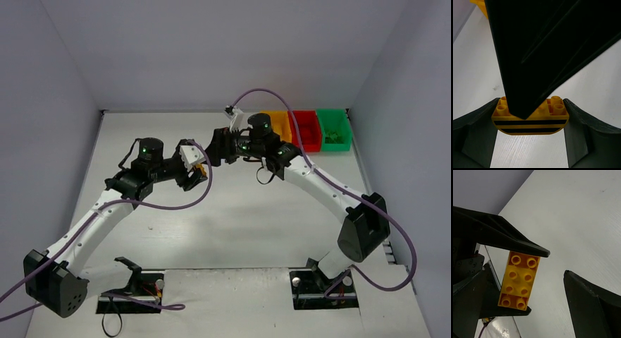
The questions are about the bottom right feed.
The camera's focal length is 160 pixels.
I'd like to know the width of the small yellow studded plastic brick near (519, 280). Approx. 3.1 centimetres.
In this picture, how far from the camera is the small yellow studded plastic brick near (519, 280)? Approx. 16.7 centimetres.
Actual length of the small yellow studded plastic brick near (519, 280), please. Approx. 5.9 centimetres.
